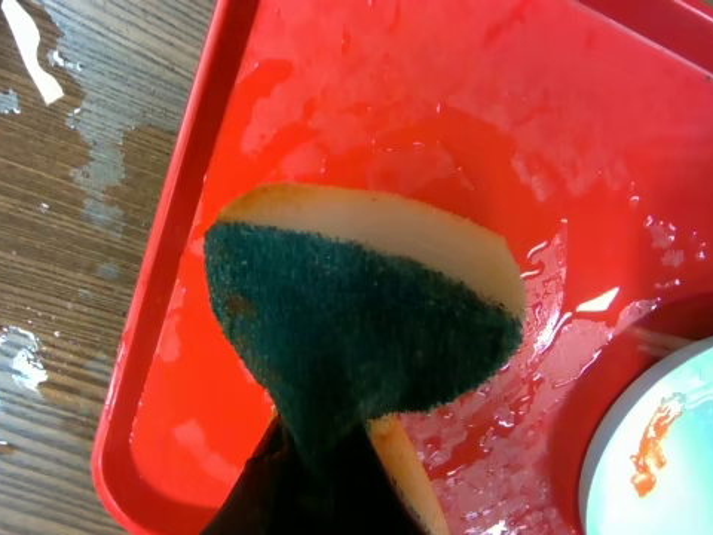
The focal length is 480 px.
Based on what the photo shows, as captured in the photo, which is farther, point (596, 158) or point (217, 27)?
point (596, 158)

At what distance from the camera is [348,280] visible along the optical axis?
2.90 inches

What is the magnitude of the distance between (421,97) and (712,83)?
14.6 cm

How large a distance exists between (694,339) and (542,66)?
17.7 cm

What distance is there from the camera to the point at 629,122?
0.233 meters

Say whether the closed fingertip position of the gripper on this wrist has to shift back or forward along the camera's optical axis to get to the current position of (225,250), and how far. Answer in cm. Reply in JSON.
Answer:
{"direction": "back", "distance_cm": 1.8}

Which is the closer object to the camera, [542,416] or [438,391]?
[438,391]

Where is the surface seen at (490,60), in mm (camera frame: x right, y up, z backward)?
(56, 88, -209)

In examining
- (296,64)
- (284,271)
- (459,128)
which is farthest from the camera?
(459,128)

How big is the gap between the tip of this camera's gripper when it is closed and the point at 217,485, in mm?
160

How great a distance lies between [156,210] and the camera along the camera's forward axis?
0.190m

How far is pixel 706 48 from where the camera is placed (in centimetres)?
22.8

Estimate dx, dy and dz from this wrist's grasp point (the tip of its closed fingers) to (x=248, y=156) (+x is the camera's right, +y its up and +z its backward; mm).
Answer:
(-35, 79, -97)

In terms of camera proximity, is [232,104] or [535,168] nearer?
[232,104]

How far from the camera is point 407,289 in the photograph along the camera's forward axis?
75 millimetres

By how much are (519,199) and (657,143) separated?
0.245 ft

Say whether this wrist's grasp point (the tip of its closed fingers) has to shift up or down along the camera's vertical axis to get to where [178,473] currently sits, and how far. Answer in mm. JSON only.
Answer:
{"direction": "down", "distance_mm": 63}

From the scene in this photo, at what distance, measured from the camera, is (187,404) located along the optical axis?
0.696 feet

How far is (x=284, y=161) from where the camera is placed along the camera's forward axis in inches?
7.73

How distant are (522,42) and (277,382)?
0.195 metres

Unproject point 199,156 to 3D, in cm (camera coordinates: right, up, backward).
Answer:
(-6.0, 4.3, -18.1)

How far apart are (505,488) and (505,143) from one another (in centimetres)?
18.6

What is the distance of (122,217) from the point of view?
18.7 centimetres

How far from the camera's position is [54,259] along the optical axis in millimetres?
184

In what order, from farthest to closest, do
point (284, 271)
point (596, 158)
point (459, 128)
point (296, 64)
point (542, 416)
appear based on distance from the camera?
point (542, 416) → point (596, 158) → point (459, 128) → point (296, 64) → point (284, 271)

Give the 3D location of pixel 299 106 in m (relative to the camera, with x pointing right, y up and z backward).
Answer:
(-0.023, 0.065, -0.193)

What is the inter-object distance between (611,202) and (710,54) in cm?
7.6
